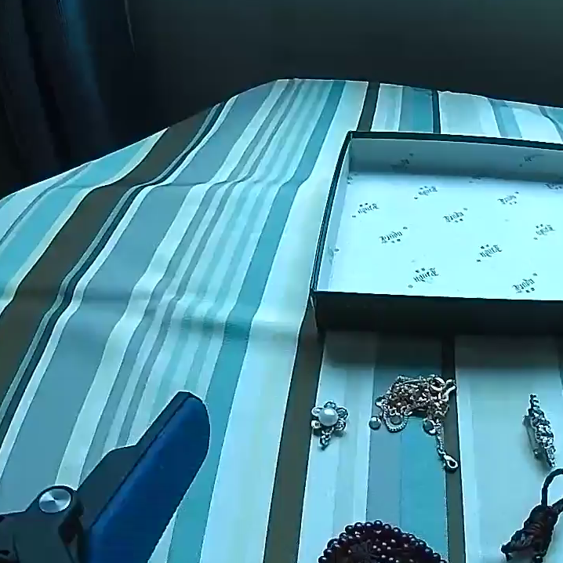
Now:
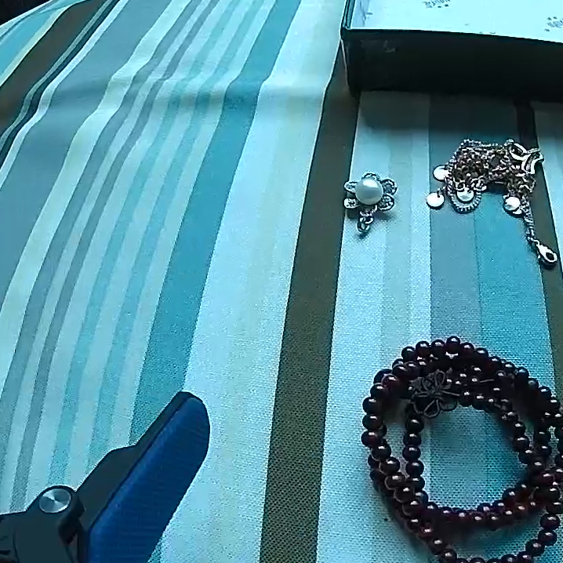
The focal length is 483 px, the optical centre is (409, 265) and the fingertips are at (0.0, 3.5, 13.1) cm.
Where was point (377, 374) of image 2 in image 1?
[328, 542]
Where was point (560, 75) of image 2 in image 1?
[477, 321]
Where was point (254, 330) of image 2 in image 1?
[248, 516]
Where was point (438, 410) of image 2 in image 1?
out of view
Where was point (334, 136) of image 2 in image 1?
[305, 369]
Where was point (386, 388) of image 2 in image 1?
[334, 551]
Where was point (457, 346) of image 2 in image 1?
[381, 526]
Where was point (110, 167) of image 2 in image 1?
[139, 375]
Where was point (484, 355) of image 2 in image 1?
[399, 533]
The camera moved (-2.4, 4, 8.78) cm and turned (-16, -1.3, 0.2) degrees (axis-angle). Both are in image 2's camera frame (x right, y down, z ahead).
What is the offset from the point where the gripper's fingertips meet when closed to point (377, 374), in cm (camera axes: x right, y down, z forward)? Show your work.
Match in image 1: (328, 542)
Lens distortion: too large to triangulate
Depth by eye ≈ 14.5 cm
Right of the camera = (x - centre x) · depth / focal length = (377 - 409) · 14.5 / 483 = -1.0 cm
Down from the camera = (y - centre y) · depth / focal length = (374 - 265) · 14.5 / 483 = 3.3 cm
From the fingertips = (right, down, depth) - fingertips = (-1.0, 3.3, 14.5) - (0.0, 3.5, 13.1) = (-1.0, -0.2, 1.4) cm
If I closed now, would that point be between the fingertips? maybe
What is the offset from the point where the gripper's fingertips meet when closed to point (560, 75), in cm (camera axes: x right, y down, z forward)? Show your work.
Match in image 1: (477, 321)
Lens distortion: too large to triangulate
Depth by eye ≈ 20.8 cm
Right of the camera ≈ 7.1 cm
Down from the camera ≈ -9.0 cm
From the fingertips = (right, down, depth) - fingertips = (7.1, -9.0, 20.8) - (0.0, 3.5, 13.1) = (7.1, -12.5, 7.7) cm
If I closed now, would that point be between the fingertips? no
